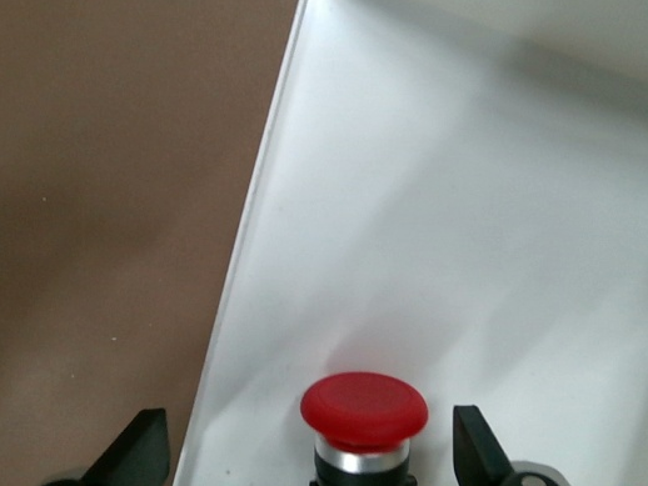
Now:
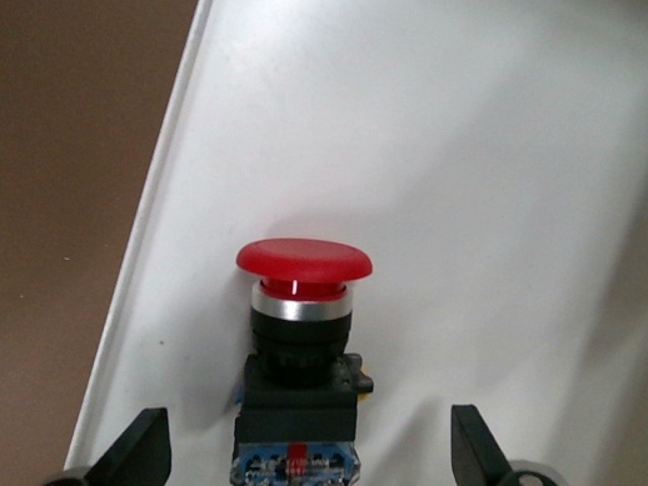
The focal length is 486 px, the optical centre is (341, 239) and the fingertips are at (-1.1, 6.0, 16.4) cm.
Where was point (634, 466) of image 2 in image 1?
out of view
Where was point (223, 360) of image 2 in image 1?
[283, 483]
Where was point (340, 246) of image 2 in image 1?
[397, 387]
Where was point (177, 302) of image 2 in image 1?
[240, 435]
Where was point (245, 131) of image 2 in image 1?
[297, 274]
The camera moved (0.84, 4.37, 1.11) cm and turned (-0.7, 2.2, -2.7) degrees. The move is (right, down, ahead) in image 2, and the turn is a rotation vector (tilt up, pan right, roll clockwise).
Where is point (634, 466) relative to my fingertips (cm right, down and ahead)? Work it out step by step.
Match in image 1: out of view, so can't triangulate
Depth by eye ≈ 19.4 cm
Right of the camera ≈ 11.9 cm
Down from the camera ≈ 9.2 cm
Offset = (right, down, depth) - fingertips = (11.9, 9.2, 19.4) - (-1.1, 6.0, 16.4) = (13.0, 3.2, 3.0) cm
If I closed now, would that point be between the fingertips? no
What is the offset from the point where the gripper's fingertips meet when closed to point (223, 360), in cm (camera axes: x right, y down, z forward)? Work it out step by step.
Match in image 1: (283, 483)
Lens distortion: small
With the camera's turn undone = (283, 483) rotated by (0.7, -2.2, 2.7) degrees = (253, 474)
Shift in y = 474 - 360 = 114 px
Pixels from centre = 474 - 239 = 235 px
Depth = (focal length * move down - pixels from centre * move ahead) / shift = (486 * 4.37 - 235 * 1.11) / 114 = (2123.82 - 260.85) / 114 = 1862.97 / 114 = 16.3 cm
Right of the camera = (x - centre x) * depth / focal length = (223 - 341) * 16.3 / 486 = -4.0 cm
Down from the camera = (y - centre y) * depth / focal length = (360 - 239) * 16.3 / 486 = 4.1 cm
Offset = (right, down, depth) - fingertips = (-4.0, 4.1, 16.3) - (-1.1, 6.0, 16.4) = (-2.9, -1.9, -0.1) cm
If I closed now, would that point be between the fingertips? no
